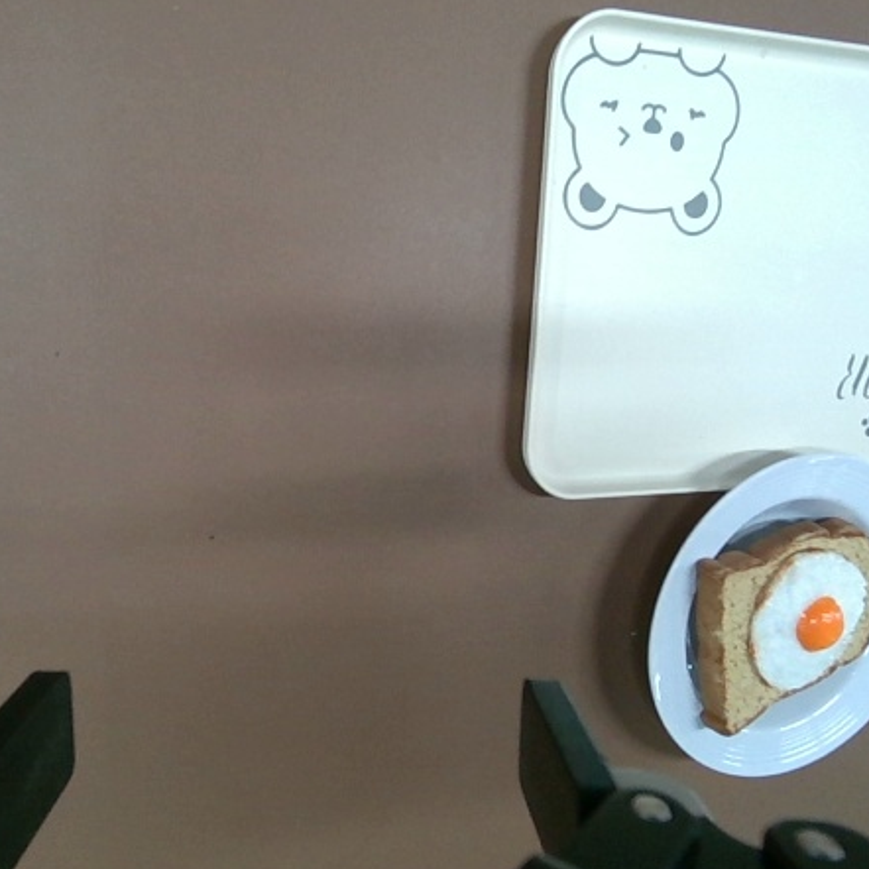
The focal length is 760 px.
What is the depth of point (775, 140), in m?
0.452
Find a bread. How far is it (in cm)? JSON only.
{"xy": [753, 667], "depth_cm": 46.8}
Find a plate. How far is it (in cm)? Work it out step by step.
Pixel: (814, 720)
Edges: (713, 767), (866, 461)
Apparent size = √((866 - 713)² + (767 - 461)²) = 342 px
True size ≈ 21.9 cm
Distance from the camera = focal length × true size / apparent size = 760 × 21.9 / 342 = 48.7 cm
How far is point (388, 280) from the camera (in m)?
0.407
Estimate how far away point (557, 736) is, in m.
0.126
